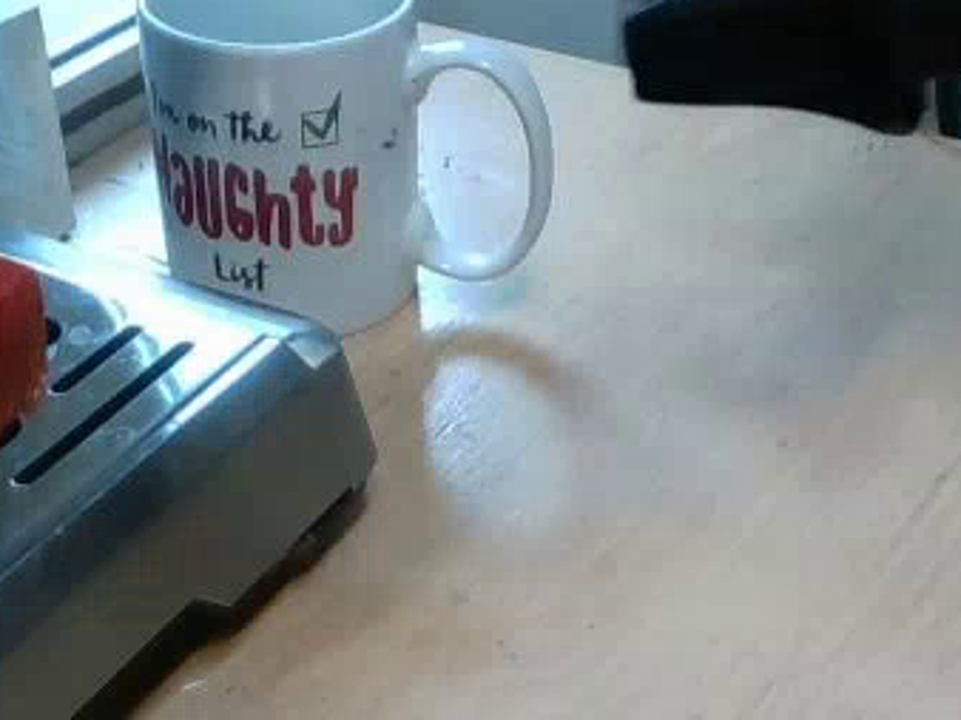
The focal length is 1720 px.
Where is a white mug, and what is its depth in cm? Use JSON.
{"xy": [291, 69], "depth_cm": 47.8}
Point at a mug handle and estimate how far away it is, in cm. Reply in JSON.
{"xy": [476, 55], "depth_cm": 50.1}
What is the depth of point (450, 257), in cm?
55.7
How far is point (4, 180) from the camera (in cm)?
54.6
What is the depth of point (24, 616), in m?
0.356
